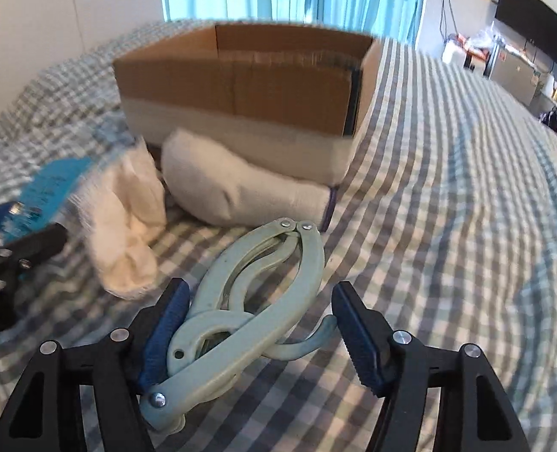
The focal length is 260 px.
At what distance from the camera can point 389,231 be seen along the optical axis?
0.20 meters

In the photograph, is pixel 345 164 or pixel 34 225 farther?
pixel 345 164

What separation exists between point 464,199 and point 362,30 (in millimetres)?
2306

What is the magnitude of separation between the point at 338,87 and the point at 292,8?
198.4 centimetres

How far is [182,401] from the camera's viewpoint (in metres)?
0.06

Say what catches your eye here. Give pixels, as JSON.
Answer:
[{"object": "pale green folding hanger", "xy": [244, 308]}]

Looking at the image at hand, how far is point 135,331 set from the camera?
2.83 inches

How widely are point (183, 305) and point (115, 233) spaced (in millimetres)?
78

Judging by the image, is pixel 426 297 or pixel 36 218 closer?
pixel 36 218

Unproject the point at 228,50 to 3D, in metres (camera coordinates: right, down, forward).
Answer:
(-0.065, -0.240, 0.299)

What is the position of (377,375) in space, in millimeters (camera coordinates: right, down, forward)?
(30, 45, 66)

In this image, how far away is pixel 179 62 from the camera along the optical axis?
15.0 cm

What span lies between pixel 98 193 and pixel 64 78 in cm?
46.8

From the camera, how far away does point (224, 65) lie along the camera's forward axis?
0.467ft

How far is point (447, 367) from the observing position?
62mm

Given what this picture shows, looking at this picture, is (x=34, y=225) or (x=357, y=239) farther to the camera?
(x=357, y=239)

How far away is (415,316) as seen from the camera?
0.14 metres

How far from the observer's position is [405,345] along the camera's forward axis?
7.1 centimetres
